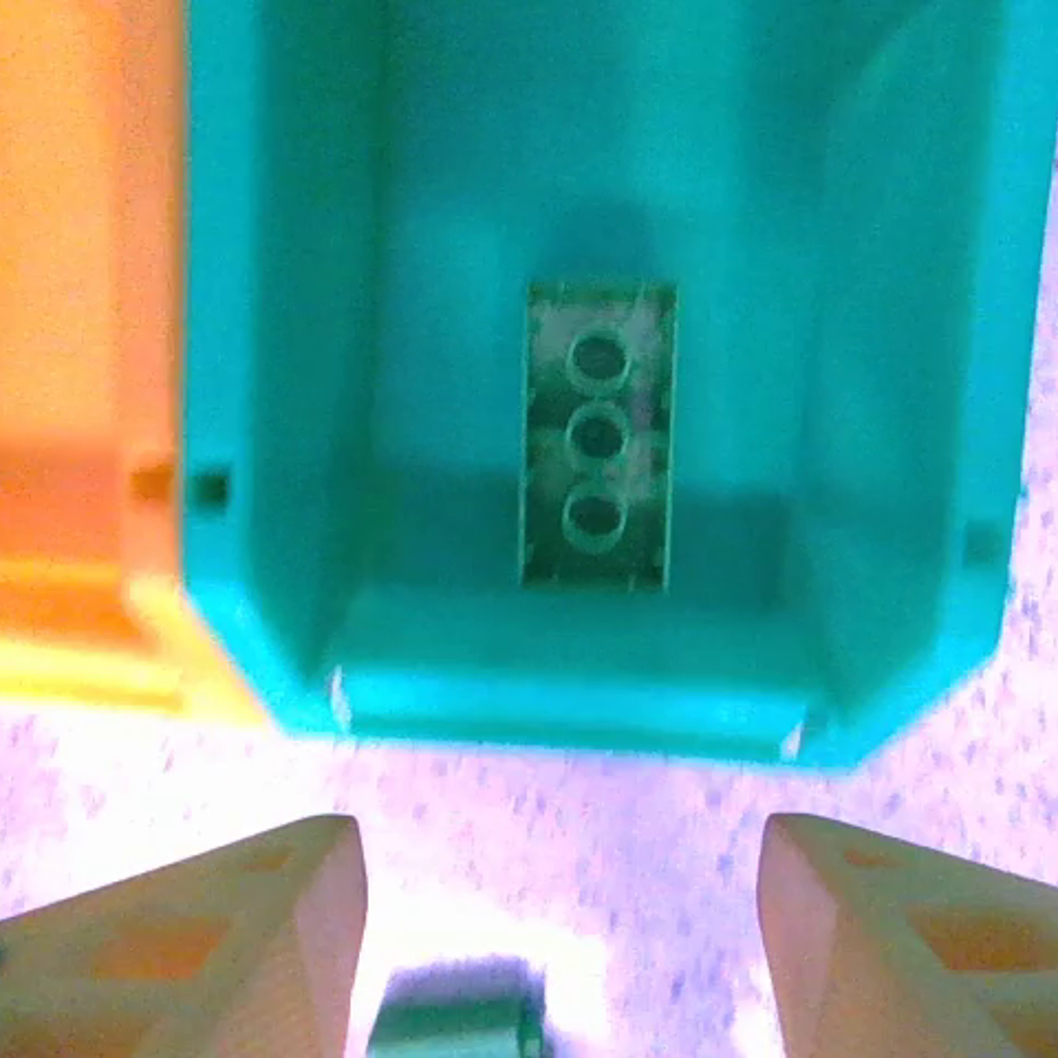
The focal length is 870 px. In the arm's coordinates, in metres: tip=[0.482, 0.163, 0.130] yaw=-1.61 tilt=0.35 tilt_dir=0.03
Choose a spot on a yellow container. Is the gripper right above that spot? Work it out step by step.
Yellow container: pixel (12, 126)
Spot straight below the gripper: (566, 680)
Error right in the image ≈ -0.126 m
Error up in the image ≈ 0.116 m
Image right, in the arm's axes = (cos(yaw), sin(yaw)) = (cos(-1.61), sin(-1.61)) = (-0.039, -0.999)
Image up, in the arm's axes = (-sin(yaw), cos(yaw)) = (0.999, -0.039)
Move = error right × image right + error up × image up = -0.126 × (-0.039, -0.999) + 0.116 × (0.999, -0.039) = (0.121, 0.121) m
Goal = tip + move = (0.482, 0.163) + (0.121, 0.121) = (0.603, 0.284) m
Length of the move = √(0.121² + 0.121²) = 0.171 m
Lined up (within 0.02 m)? 0.171 ≥ 0.02, so no
